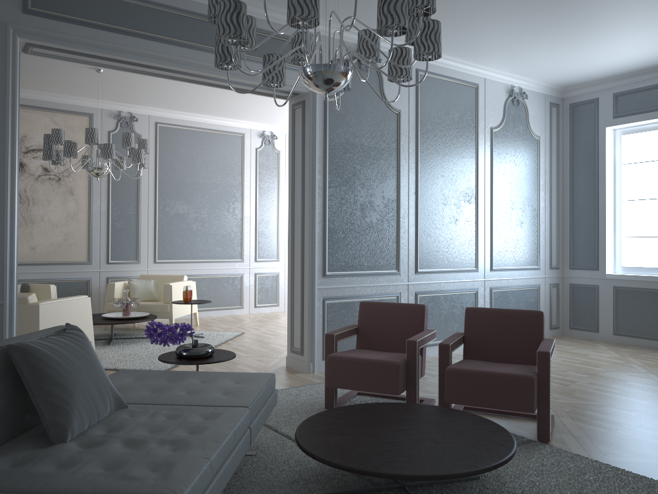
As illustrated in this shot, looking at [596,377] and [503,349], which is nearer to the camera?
[503,349]

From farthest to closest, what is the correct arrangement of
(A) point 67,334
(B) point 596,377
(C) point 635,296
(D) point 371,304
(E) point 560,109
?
1. (E) point 560,109
2. (C) point 635,296
3. (B) point 596,377
4. (D) point 371,304
5. (A) point 67,334

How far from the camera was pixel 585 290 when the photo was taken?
6178 mm

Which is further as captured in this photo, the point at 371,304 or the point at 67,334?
the point at 371,304

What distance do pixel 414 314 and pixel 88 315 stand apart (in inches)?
113

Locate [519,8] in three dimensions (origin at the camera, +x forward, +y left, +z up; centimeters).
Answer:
(420, -140, 168)

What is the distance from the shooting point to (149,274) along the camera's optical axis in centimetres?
736

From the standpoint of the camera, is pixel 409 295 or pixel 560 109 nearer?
pixel 409 295

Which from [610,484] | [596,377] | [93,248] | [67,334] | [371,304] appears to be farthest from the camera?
[93,248]

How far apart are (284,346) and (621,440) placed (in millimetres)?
3292

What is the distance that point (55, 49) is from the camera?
3471 millimetres

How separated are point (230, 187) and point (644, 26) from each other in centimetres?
533

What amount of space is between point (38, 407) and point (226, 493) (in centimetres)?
84

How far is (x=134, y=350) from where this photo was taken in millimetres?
5250

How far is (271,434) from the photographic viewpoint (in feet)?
9.72

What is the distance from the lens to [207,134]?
25.7ft

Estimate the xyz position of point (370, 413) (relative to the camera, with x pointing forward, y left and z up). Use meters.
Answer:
(2.58, -0.19, -0.80)

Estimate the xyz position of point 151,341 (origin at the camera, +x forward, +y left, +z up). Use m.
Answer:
(2.88, 0.90, -0.53)

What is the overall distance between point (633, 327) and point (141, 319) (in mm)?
4960

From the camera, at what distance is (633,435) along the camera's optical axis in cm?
301

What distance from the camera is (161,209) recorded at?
24.5ft

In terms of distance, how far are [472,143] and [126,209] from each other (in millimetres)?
4322

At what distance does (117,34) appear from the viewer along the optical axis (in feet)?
11.8
